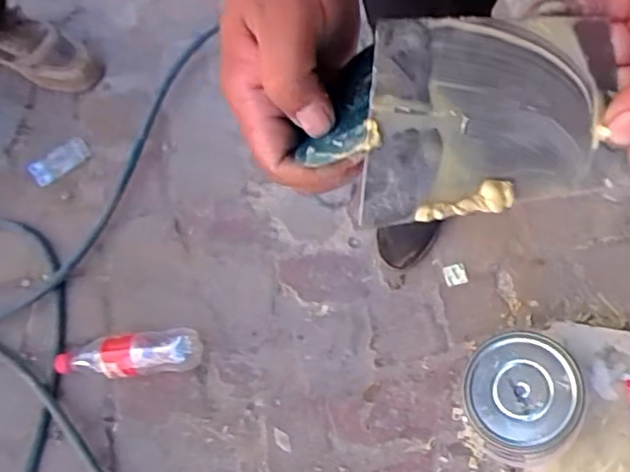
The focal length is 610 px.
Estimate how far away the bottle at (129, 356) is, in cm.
93.8
